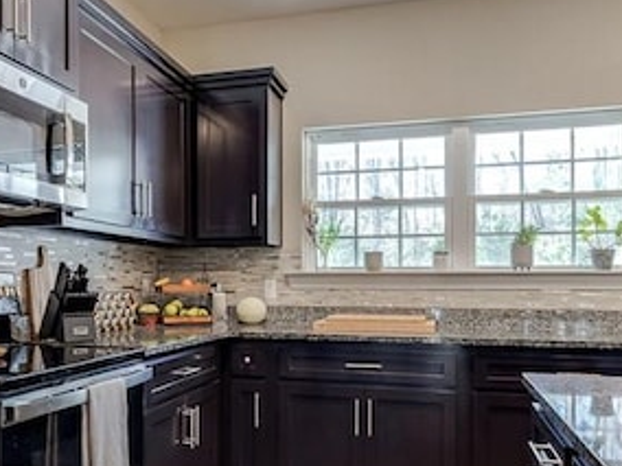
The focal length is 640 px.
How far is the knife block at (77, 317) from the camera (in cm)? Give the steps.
Endpoints: (77, 292), (77, 343)
Real size: about 21.1 cm
Size in pixels = 343 - 292 = 51 px
Depth = focal length * real size / size in pixels = 640 * 21.1 / 51 = 264.8 cm
